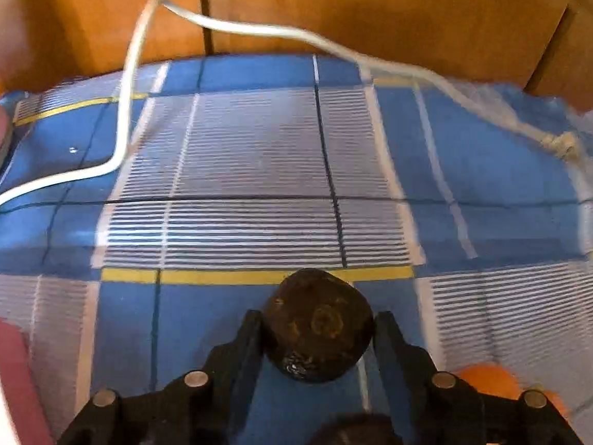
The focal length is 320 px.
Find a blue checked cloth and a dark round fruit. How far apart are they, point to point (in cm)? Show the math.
Blue checked cloth: at (262, 167), depth ≈ 18.7 cm
Dark round fruit: at (319, 326), depth ≈ 9.9 cm
Gap across the image ≈ 7.8 cm
Depth gap = 18.7 - 9.9 = 8.8 cm
Total distance = sqrt(gap across the image^2 + depth gap^2) = sqrt(7.8^2 + 8.8^2) = 11.8 cm
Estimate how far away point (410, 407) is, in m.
0.065
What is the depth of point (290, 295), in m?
0.107
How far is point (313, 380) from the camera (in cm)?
10.5
